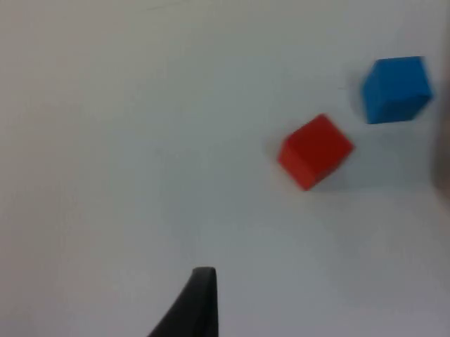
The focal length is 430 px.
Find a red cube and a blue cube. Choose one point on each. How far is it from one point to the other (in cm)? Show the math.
Red cube: pixel (316, 152), depth ≈ 40.2 cm
Blue cube: pixel (396, 88), depth ≈ 42.6 cm
Offset across the image ≈ 10.5 cm
Depth offset = 42.6 - 40.2 = 2.4 cm
Total distance = sqrt(offset across the image^2 + depth offset^2) = sqrt(10.5^2 + 2.4^2) = 10.8 cm
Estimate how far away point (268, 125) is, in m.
0.468
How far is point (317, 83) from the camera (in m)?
0.489
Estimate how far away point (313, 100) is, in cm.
48.0
